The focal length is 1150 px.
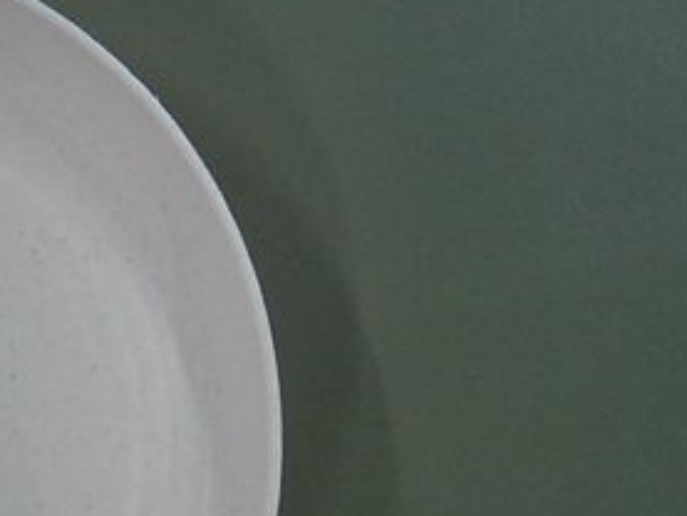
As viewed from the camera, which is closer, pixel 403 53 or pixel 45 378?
pixel 45 378

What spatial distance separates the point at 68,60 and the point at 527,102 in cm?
11.0

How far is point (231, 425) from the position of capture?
0.248 m

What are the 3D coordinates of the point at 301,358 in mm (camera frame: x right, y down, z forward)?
(-10, 23, 271)

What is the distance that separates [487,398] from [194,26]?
0.374ft

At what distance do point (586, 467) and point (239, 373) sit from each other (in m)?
0.085

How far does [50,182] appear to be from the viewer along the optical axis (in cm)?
26.5

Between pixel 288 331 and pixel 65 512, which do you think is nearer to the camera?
pixel 65 512

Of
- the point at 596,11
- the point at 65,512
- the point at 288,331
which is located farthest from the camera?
the point at 596,11

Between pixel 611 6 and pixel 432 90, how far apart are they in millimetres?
49

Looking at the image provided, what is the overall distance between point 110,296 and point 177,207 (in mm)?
27

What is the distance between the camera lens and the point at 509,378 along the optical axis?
0.902 ft

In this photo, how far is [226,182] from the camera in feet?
0.913

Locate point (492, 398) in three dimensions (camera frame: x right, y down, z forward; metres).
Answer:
(0.034, 0.033, 0.273)

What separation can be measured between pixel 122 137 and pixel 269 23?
5.3 centimetres

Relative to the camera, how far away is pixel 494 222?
283 mm

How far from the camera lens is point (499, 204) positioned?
284 mm

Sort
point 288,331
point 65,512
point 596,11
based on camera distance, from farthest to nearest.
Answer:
1. point 596,11
2. point 288,331
3. point 65,512

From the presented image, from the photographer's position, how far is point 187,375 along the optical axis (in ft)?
0.840

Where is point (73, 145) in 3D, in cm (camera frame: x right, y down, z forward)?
(-6.2, -2.6, 26.3)

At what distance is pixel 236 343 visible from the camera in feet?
0.816

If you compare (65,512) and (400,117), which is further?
(400,117)

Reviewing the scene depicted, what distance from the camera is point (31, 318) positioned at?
10.23 inches
